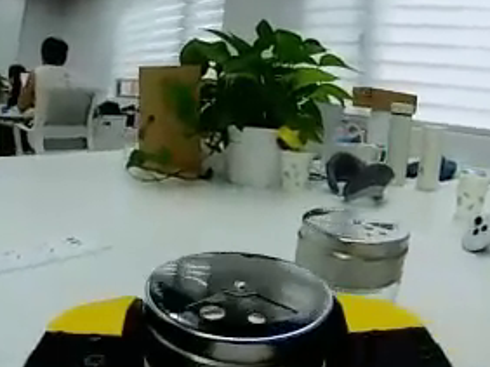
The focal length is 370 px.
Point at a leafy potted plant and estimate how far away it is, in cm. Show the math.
Location: (266, 86)
Opposite edges: (204, 40), (307, 139)
Apparent span = sqrt((307 - 204)^2 + (139 - 40)^2) = 143 px
Physical span: about 31.1 cm
Depth = focal length * physical span / apparent span = 370 * 31.1 / 143 = 80.5 cm
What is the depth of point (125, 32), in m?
4.000
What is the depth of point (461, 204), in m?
0.592
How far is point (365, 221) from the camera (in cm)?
16.5
